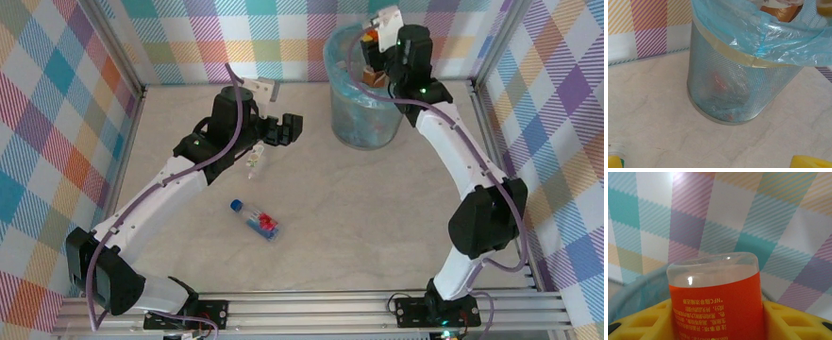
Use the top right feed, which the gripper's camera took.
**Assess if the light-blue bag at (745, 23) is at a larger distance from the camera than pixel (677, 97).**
No.

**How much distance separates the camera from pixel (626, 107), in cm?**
40.8

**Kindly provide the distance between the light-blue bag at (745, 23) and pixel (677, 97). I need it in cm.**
29.1

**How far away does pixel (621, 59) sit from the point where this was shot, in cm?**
50.0

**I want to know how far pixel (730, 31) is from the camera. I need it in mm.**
242

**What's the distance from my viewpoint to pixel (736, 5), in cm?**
22.3

